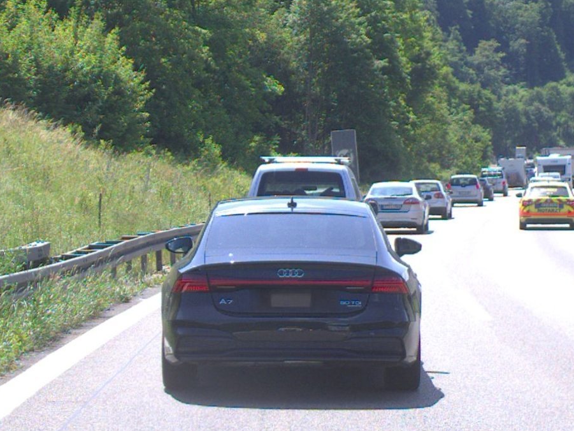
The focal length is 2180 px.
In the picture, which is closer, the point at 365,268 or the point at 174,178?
the point at 365,268

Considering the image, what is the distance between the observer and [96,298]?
22.7 metres

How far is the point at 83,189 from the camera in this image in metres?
52.7

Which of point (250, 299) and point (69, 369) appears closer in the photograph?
point (250, 299)

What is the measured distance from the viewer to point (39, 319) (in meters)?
19.5

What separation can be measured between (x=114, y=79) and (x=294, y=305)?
214 ft

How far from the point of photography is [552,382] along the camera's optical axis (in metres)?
16.8

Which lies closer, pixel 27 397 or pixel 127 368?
pixel 27 397

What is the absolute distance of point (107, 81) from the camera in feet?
260

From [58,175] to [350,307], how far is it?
3834cm

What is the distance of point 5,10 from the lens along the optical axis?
77296 mm

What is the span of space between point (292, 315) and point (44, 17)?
65773mm

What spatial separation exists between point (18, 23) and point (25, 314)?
5750 centimetres

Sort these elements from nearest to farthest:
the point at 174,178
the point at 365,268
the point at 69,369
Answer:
the point at 365,268 < the point at 69,369 < the point at 174,178

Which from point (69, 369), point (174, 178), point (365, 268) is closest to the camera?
point (365, 268)

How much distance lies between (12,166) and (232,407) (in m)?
32.0

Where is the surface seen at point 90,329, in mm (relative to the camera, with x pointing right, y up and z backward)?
(-2022, -1157, -22380)

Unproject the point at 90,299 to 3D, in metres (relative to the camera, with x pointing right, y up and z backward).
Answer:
(-2.03, -0.87, -22.51)

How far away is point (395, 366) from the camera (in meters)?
14.7

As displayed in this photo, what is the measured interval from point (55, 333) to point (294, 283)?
561 cm

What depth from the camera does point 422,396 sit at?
1561 cm

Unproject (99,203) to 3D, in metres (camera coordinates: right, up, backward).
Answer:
(-4.45, 0.30, -51.73)

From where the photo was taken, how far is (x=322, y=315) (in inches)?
580
